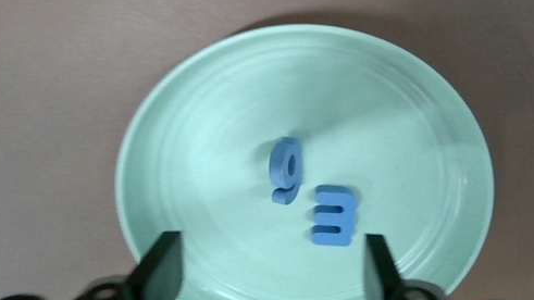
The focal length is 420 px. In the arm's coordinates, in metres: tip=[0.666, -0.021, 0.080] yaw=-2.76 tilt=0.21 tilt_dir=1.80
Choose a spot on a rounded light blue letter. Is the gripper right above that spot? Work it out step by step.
Rounded light blue letter: at (286, 170)
Spot straight below the gripper: (284, 188)
Gap right in the picture ≈ 0.001 m
Gap up in the picture ≈ 0.009 m
Picture right, in the arm's axes = (cos(yaw), sin(yaw)) = (cos(-2.76), sin(-2.76)) = (-0.928, -0.372)
Picture up, in the arm's axes = (-sin(yaw), cos(yaw)) = (0.372, -0.928)
Move = gap right × picture right + gap up × picture up = 0.001 × (-0.928, -0.372) + 0.009 × (0.372, -0.928) = (0.002, -0.009) m
Goal = tip + move = (0.666, -0.021) + (0.002, -0.009) = (0.668, -0.030) m
Length of the move = √(0.002² + (-0.009)²) = 0.009 m
Lined up (within 0.02 m)? 0.009 < 0.02, so yes
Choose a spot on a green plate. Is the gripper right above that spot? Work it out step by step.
Green plate: at (188, 153)
Spot straight below the gripper: (284, 188)
Gap right in the picture ≈ -0.055 m
Gap up in the picture ≈ 0.011 m
Picture right, in the arm's axes = (cos(yaw), sin(yaw)) = (cos(-2.76), sin(-2.76)) = (-0.928, -0.372)
Picture up, in the arm's axes = (-sin(yaw), cos(yaw)) = (0.372, -0.928)
Move = gap right × picture right + gap up × picture up = -0.055 × (-0.928, -0.372) + 0.011 × (0.372, -0.928) = (0.055, 0.010) m
Goal = tip + move = (0.666, -0.021) + (0.055, 0.010) = (0.721, -0.011) m
Length of the move = √(0.055² + 0.010²) = 0.056 m
Lined up (within 0.02 m)? 0.056 ≥ 0.02, so no
